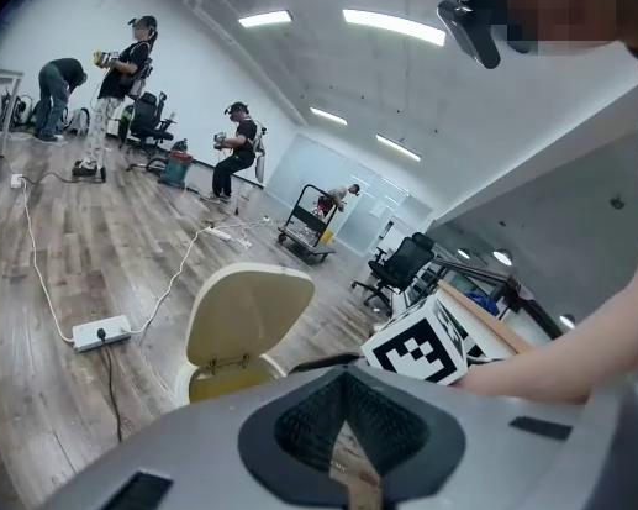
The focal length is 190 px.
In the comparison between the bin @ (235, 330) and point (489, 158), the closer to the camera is the bin @ (235, 330).
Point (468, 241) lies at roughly 17.2 ft from the camera.
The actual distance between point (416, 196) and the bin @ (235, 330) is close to 19.1 ft.
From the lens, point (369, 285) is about 7.9 ft away.
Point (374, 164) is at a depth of 17.5 ft.
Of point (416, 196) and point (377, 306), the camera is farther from point (416, 196).
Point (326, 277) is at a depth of 7.6 ft.
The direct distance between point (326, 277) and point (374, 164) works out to 15.1 ft.
